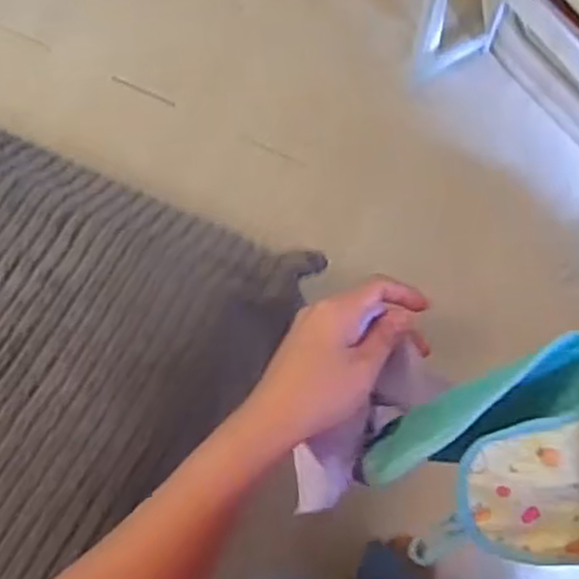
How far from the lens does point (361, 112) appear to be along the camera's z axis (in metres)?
1.531

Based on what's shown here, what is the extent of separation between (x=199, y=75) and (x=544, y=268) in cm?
79.9

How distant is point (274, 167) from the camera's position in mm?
1553

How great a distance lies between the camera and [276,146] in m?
1.560

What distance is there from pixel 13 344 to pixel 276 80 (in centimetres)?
98.7

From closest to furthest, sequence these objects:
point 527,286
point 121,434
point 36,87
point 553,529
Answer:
point 553,529 → point 121,434 → point 527,286 → point 36,87

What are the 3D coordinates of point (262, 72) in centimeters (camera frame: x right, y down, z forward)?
(-5.7, -45.2, 159.5)

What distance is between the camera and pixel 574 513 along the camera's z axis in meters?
0.445

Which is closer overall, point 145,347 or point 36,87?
point 145,347

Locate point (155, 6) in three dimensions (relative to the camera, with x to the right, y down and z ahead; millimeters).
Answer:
(-288, -611, 1649)

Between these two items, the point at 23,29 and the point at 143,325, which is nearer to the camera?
the point at 143,325

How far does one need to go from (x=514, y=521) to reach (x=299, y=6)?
1394 millimetres

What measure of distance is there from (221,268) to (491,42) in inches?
39.16

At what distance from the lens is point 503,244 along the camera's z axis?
1375 mm

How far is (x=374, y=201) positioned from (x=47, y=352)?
86.1 cm

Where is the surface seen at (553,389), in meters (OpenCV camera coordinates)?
(0.157, 0.059, 0.459)

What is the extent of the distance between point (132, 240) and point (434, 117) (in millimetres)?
827

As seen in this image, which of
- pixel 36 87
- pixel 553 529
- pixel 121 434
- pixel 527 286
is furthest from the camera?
pixel 36 87

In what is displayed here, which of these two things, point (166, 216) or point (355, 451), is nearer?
point (355, 451)

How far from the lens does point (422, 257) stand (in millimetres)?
1437

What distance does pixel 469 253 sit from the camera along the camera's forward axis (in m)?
1.403

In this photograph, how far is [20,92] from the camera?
1.536 meters

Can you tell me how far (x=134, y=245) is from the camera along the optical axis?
80.4 cm
